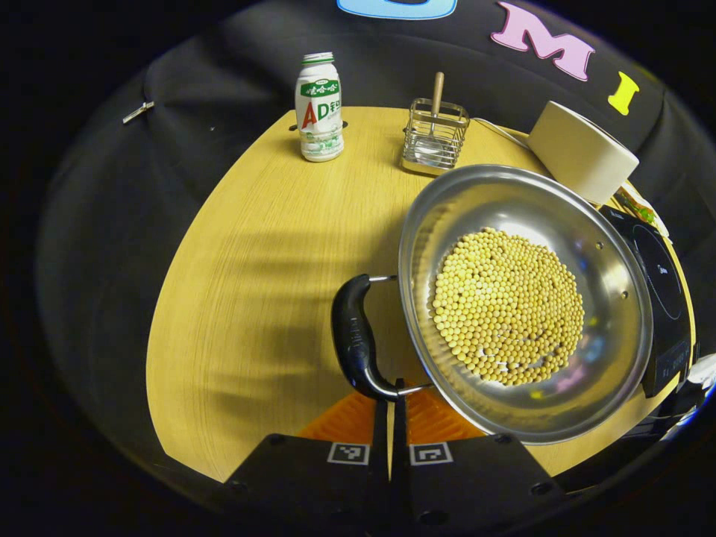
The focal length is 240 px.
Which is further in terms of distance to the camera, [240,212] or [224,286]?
[240,212]

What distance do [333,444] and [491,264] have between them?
0.732 ft

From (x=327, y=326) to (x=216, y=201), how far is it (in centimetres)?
24.6

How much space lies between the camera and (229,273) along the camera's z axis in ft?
0.711

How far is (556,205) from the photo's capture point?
0.200 metres

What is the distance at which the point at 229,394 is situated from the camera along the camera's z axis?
15.4cm

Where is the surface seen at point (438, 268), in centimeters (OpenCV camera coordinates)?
(7.5, 0.0, 21.2)

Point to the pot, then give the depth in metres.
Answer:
[525,298], 0.193 metres

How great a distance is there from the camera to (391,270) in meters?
0.221

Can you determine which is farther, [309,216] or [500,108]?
[500,108]

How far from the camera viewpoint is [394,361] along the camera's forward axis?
17.5 centimetres

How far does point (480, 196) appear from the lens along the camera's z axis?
217 millimetres

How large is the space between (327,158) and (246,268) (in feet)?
0.681

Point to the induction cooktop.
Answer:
[659,283]

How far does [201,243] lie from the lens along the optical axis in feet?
0.775

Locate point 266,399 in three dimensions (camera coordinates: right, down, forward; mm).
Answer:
(-78, 117, 156)

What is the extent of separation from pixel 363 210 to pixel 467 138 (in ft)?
1.105

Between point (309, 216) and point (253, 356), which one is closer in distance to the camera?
point (253, 356)

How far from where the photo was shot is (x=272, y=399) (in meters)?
0.156
